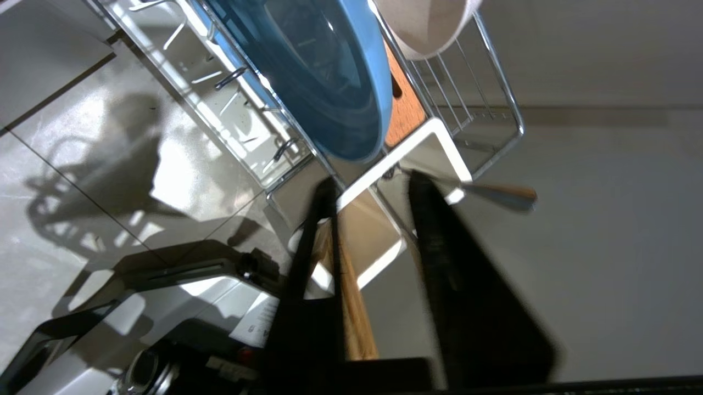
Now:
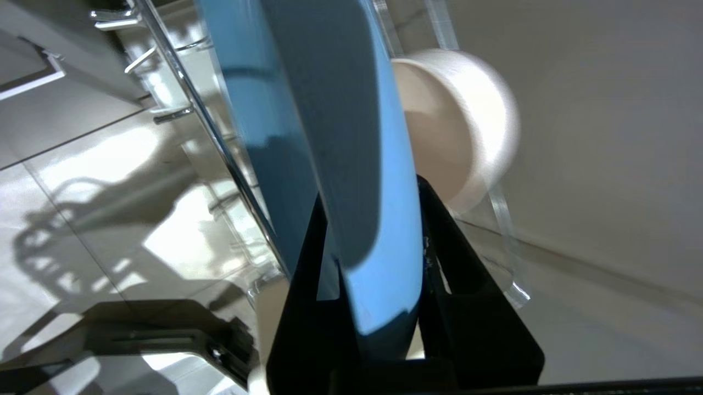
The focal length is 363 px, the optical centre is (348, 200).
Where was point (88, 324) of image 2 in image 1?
[122, 275]
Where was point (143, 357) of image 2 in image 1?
[181, 287]
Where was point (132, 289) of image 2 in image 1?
[152, 239]
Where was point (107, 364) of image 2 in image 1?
[150, 298]
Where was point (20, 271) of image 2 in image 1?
[43, 239]
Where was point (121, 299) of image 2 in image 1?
[145, 249]
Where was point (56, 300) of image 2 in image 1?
[85, 260]
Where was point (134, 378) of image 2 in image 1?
[178, 305]
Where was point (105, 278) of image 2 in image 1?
[125, 233]
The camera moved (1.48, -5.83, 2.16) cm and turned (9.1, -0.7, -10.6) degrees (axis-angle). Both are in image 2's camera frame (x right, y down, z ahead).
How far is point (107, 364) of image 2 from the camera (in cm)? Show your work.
Match in image 1: (150, 298)
Lens distortion: small
Without the rotation = (150, 298) rotated by (-9.1, 0.7, 10.6) degrees = (125, 321)
Parallax in y = 321 - 364 = -43 px
Pixels from centre = 321 - 200 = 121 px
Depth = (focal length × move down - pixels from centre × move ahead) / parallax = (363 × (-5.83) - 121 × 2.16) / (-43) = (-2116.29 - 261.36) / (-43) = -2377.65 / (-43) = 55.3 cm
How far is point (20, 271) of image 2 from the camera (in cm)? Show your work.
Match in image 1: (43, 239)
Lens distortion: small
Without the rotation = (43, 239) rotated by (-9.1, 0.7, 10.6) degrees = (38, 240)
Parallax in y = 240 - 271 = -31 px
Pixels from centre = 240 - 200 = 40 px
Depth = (focal length × move down - pixels from centre × move ahead) / parallax = (363 × (-5.83) - 40 × 2.16) / (-31) = (-2116.29 - 86.4) / (-31) = -2202.69 / (-31) = 71.1 cm
